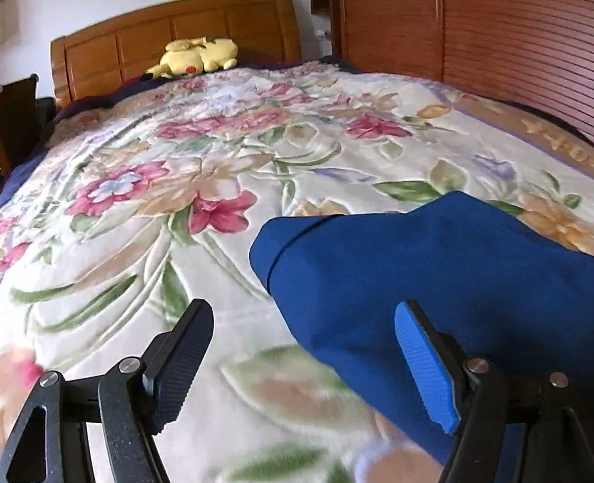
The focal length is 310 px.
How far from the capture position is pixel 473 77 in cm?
73.0

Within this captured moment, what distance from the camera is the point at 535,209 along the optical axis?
306 mm

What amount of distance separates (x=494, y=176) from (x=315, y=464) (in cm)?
42.3

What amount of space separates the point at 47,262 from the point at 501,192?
608 mm

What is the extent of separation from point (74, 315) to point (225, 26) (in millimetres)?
1585

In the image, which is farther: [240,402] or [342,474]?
[240,402]

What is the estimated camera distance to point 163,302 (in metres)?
0.251

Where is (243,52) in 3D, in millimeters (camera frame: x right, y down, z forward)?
(-287, -984, 1369)

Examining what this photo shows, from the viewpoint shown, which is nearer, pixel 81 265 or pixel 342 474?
pixel 342 474

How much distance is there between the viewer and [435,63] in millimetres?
840

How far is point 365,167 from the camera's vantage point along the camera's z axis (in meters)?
0.423

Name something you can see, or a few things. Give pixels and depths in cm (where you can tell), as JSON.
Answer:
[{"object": "floral blanket", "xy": [163, 202], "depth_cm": 39.0}, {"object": "yellow plush toy", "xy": [195, 56], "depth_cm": 113.6}, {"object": "wooden wardrobe", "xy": [509, 19], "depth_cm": 51.2}, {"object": "wooden headboard", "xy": [171, 34], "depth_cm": 118.4}, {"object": "dark blue garment", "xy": [484, 291]}]

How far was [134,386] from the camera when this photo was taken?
6.8cm

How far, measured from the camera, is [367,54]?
1.150 m

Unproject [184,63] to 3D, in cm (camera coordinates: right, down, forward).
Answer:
(-50.3, -77.8, 112.2)

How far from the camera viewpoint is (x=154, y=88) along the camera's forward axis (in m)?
1.091

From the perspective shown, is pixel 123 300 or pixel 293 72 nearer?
pixel 123 300

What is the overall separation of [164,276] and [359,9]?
138.2cm
